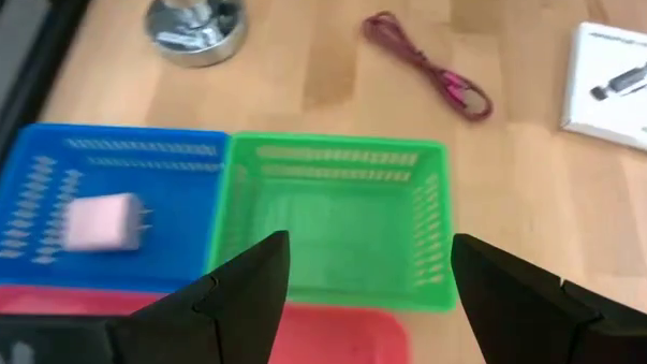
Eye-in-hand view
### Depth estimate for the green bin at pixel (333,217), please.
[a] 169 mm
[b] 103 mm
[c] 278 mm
c

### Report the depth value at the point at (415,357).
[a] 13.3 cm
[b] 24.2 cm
b

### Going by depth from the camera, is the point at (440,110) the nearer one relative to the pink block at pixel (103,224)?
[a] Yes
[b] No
b

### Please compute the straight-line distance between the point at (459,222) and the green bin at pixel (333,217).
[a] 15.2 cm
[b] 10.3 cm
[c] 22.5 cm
b

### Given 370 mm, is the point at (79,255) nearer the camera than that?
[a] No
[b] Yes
b

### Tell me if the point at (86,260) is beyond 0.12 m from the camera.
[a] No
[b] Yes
b

